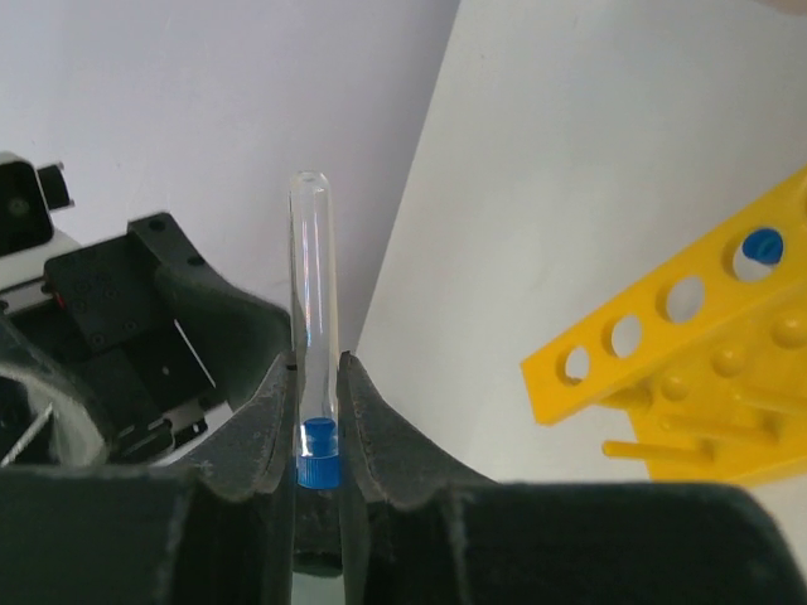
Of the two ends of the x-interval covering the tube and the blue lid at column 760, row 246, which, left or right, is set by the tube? left
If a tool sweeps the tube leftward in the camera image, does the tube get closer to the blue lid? no
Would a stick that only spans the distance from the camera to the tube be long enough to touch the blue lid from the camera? no
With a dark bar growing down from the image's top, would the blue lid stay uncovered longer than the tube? no
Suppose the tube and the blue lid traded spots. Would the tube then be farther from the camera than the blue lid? yes
